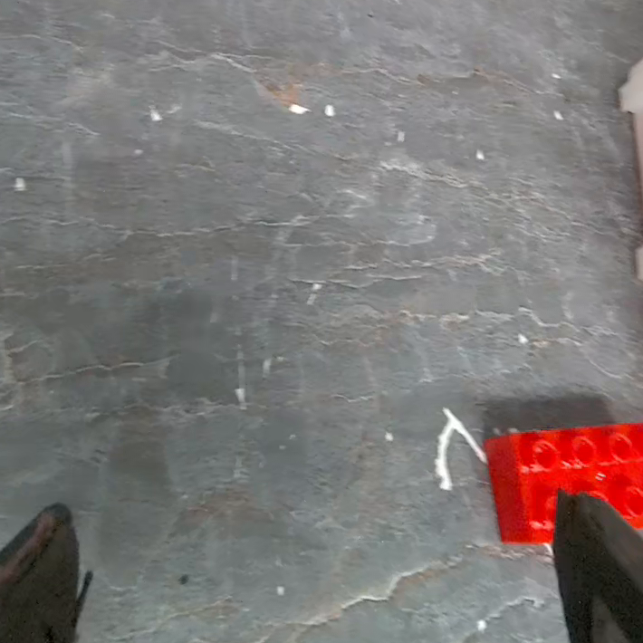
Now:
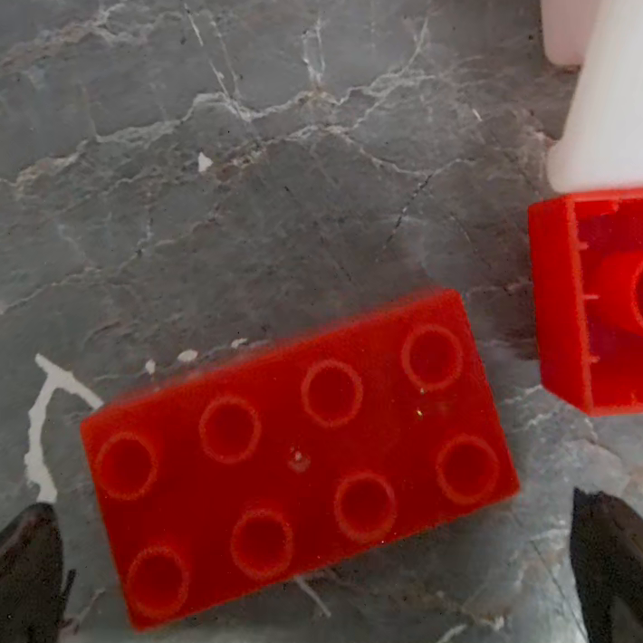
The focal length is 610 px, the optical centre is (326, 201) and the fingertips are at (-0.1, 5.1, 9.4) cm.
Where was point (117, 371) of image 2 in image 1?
[481, 428]
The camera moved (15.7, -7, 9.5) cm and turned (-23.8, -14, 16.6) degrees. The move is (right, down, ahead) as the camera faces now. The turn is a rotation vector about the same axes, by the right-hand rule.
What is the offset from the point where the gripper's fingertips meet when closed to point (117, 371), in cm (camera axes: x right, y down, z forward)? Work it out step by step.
Match in image 1: (481, 428)
Lens distortion: small
With the camera's turn undone = (481, 428) rotated by (23.8, 14, -16.6) degrees = (667, 98)
Shift in x = 667 - 117 = 550 px
Pixels from centre = 667 - 326 = 341 px
Depth = (focal length · move right - pixels from centre · move ahead) / shift = (610 · 15.7 - 341 · 9.5) / 550 = (9577 - 3239.5) / 550 = 6337.5 / 550 = 11.5 cm
Right of the camera ≈ -4.0 cm
Down from the camera ≈ 3.0 cm
From the fingertips = (right, down, depth) - fingertips = (-4.0, 3.0, 11.5) - (-0.1, 5.1, 9.4) = (-3.9, -2.1, 2.1) cm
Would closing now pinch that exact spot? no
